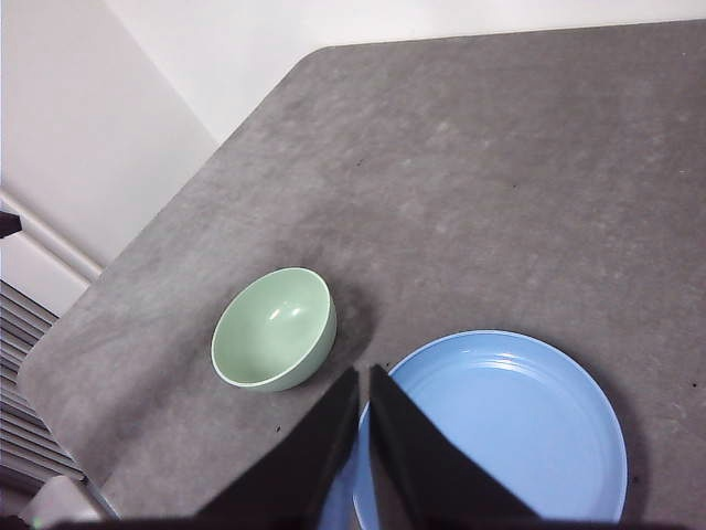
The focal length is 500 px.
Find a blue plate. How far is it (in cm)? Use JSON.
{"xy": [505, 396], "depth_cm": 40.2}
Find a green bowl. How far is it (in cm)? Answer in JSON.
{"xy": [276, 331], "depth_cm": 55.4}
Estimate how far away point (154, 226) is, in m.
0.82
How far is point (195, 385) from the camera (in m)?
0.56
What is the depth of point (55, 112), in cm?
111.8
